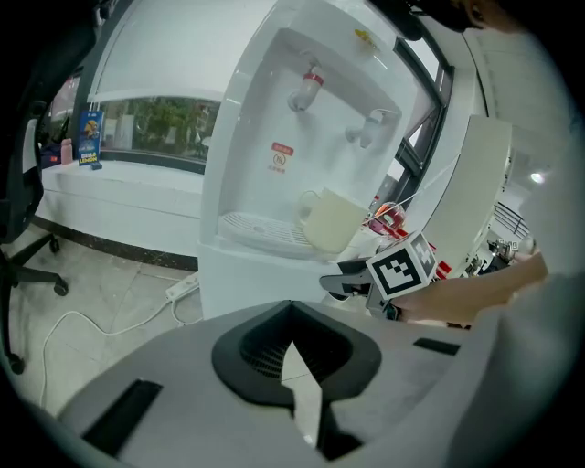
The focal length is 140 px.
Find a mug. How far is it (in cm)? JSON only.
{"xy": [334, 219], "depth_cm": 19.7}
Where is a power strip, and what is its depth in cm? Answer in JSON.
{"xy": [187, 285], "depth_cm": 45.9}
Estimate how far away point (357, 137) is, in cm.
20.2
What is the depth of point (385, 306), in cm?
17.1
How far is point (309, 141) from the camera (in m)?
0.197
